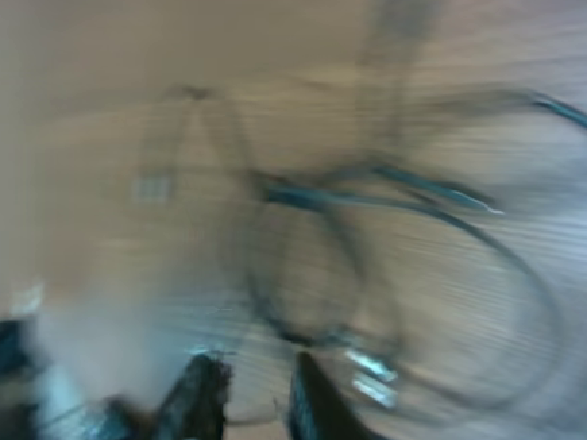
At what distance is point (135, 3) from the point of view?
21.12 inches

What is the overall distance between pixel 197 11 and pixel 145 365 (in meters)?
0.391

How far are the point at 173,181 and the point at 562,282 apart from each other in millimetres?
362

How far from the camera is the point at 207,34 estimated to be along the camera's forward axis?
0.421 m

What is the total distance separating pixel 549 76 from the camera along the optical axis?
0.216 metres

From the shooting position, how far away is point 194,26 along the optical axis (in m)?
0.438

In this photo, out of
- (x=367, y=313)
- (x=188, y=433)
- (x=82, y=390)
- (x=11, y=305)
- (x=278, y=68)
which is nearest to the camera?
(x=188, y=433)

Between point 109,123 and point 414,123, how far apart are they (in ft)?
1.516

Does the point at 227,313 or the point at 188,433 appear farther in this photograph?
the point at 227,313

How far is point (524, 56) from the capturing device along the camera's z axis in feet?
0.737

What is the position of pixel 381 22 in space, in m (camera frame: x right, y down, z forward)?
(0.056, -0.127, 0.283)

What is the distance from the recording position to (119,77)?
56.7 cm

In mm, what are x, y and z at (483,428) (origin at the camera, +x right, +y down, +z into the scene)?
(99, 109, 236)

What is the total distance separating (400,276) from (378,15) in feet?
0.549

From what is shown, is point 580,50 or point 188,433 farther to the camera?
point 580,50

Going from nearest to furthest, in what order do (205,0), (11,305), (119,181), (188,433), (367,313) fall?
(188,433)
(367,313)
(205,0)
(119,181)
(11,305)

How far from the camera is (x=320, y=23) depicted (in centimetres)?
31.9

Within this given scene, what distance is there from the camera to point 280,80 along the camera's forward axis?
1.142 feet

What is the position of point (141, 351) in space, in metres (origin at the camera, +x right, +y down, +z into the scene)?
(-0.179, 0.154, 0.504)

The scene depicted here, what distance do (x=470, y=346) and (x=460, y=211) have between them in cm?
7.3

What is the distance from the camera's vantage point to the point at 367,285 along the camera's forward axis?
0.942 feet

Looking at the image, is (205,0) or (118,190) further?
(118,190)

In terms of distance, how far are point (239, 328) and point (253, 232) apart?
0.278 ft
